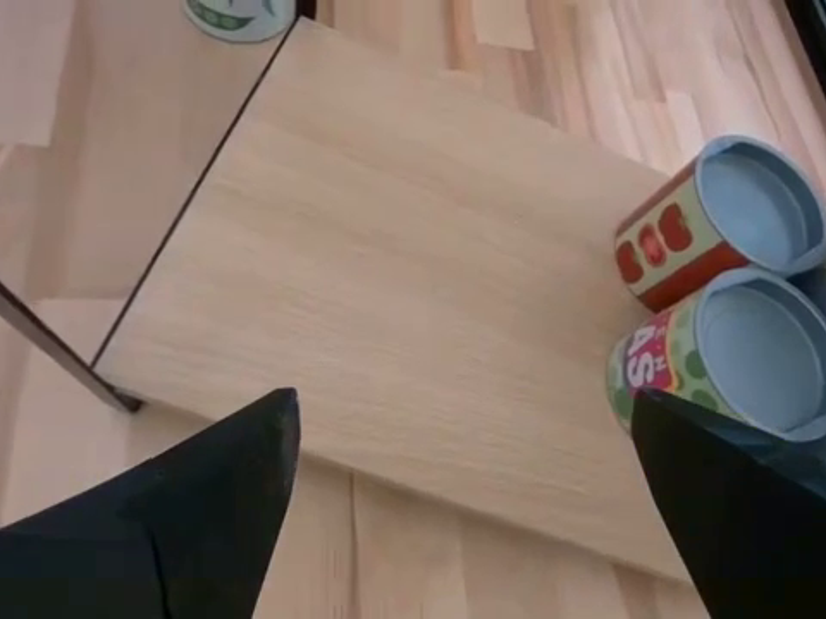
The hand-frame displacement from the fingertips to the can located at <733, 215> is 4.6 in to the right, 0.5 in up and 5.1 in forward.
